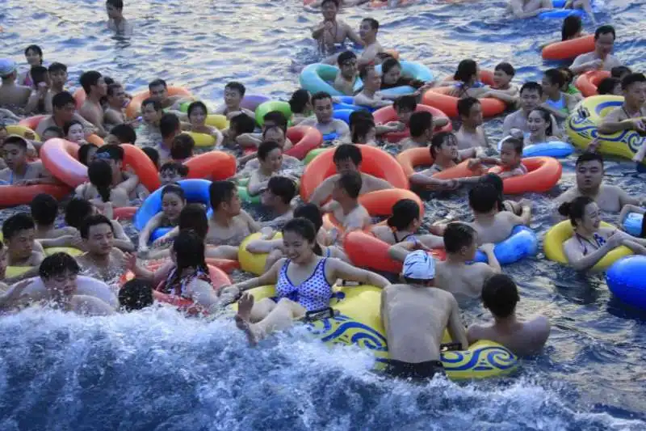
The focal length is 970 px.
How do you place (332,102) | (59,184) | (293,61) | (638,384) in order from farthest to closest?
(293,61), (332,102), (59,184), (638,384)

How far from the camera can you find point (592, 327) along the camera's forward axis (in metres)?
7.52

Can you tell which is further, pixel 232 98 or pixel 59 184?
pixel 232 98

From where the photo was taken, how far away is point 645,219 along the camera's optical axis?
8.39 m

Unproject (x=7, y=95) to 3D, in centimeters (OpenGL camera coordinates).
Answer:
(-429, 163, -1320)

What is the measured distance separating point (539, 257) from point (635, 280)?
4.17 ft

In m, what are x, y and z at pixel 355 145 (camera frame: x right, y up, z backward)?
(0.34, 0.72, -9.98)

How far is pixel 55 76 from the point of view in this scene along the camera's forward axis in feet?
42.3

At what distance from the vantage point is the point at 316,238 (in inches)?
324

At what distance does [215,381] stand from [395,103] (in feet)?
19.6

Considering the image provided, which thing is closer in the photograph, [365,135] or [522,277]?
[522,277]

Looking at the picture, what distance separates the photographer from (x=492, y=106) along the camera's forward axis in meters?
12.3

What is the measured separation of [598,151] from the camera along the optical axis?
1098cm

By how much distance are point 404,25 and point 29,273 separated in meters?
10.9

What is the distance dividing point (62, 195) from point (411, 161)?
148 inches

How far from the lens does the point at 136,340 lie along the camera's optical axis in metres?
7.22

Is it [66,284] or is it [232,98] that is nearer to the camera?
[66,284]

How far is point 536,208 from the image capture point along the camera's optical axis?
9.68 meters

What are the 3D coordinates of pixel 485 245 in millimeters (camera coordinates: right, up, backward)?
(1384, -254, -8250)

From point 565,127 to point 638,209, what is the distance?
265 cm

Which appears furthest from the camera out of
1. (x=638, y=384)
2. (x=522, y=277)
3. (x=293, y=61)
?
(x=293, y=61)

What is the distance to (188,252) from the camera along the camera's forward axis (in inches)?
299

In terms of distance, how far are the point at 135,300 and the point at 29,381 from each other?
40.0 inches
